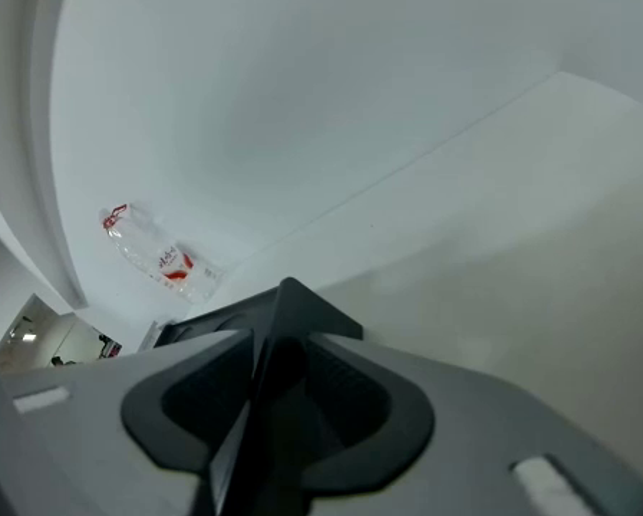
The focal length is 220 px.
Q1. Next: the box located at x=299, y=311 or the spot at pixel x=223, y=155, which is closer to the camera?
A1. The box located at x=299, y=311

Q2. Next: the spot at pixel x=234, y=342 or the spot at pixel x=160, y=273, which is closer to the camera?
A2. The spot at pixel x=234, y=342

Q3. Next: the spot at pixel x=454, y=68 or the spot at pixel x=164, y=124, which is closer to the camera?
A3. The spot at pixel x=454, y=68

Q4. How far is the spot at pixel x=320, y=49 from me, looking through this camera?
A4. Roughly 15.9cm

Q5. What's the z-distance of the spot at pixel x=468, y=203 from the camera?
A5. Roughly 16.8cm

